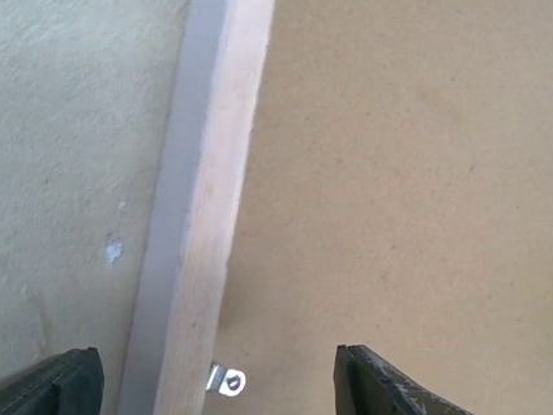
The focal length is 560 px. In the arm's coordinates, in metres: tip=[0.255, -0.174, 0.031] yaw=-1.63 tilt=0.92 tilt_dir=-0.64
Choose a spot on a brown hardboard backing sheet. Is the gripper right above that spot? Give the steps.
Brown hardboard backing sheet: pixel (471, 65)
Spot straight below the gripper: (180, 343)
Offset right in the picture ≈ 0.133 m
Offset up in the picture ≈ 0.097 m
Picture right, in the arm's axes = (cos(yaw), sin(yaw)) = (cos(-1.63), sin(-1.63)) = (-0.059, -0.998)
Picture up, in the arm's axes = (-sin(yaw), cos(yaw)) = (0.998, -0.059)
Move = offset right × picture right + offset up × picture up = 0.133 × (-0.059, -0.998) + 0.097 × (0.998, -0.059) = (0.089, -0.138) m
Target = tip + move = (0.255, -0.174) + (0.089, -0.138) = (0.344, -0.312) m
Length of the move = √(0.089² + (-0.138)²) = 0.164 m
Lined up (within 0.02 m)? 0.164 ≥ 0.02, so no
